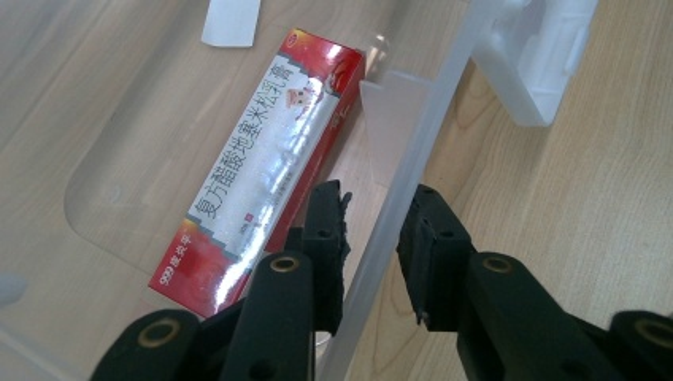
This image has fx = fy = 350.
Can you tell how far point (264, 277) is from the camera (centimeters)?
6.9 cm

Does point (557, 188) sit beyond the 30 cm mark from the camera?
No

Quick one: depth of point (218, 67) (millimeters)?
207 mm

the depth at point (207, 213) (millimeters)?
156 mm

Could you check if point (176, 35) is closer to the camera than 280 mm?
Yes

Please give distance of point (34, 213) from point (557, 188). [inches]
11.2 in

